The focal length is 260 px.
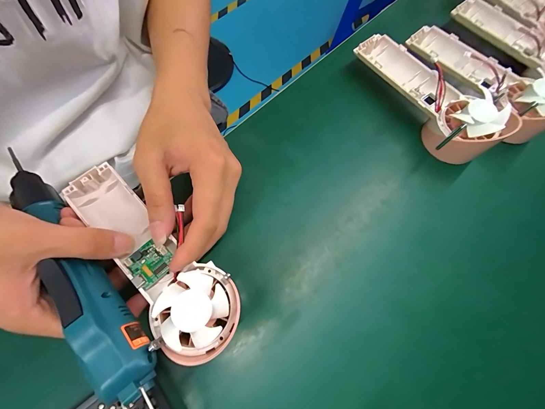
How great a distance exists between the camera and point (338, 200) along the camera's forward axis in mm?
259

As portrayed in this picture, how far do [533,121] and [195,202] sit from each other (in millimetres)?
329

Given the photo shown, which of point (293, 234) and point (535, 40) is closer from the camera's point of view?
point (293, 234)

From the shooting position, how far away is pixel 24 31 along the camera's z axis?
0.624 feet

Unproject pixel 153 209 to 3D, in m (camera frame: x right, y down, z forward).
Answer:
(-0.089, 0.003, 0.192)

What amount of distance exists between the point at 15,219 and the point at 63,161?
0.532ft

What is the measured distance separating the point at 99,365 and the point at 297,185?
0.674 ft

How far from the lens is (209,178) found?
184 millimetres

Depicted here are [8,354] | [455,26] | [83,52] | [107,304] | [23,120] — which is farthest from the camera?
[455,26]

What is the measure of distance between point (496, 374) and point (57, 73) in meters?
0.619

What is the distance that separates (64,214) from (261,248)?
0.160 metres

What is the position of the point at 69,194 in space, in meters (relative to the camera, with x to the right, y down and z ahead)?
(-0.163, -0.008, 0.207)

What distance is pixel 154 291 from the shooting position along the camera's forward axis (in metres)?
0.199

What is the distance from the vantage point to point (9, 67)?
217 millimetres

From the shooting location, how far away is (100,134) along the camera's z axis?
30.8cm

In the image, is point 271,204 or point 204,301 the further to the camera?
point 271,204

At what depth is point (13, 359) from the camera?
0.684ft

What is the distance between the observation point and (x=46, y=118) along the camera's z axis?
0.282m

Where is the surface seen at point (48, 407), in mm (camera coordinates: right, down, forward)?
(-175, 158, 201)

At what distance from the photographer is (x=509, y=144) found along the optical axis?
286 mm

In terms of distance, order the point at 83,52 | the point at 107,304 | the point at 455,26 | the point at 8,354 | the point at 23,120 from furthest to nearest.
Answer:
the point at 455,26
the point at 23,120
the point at 83,52
the point at 8,354
the point at 107,304

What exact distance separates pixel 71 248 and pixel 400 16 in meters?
0.461

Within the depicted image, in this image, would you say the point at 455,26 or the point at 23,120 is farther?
the point at 455,26
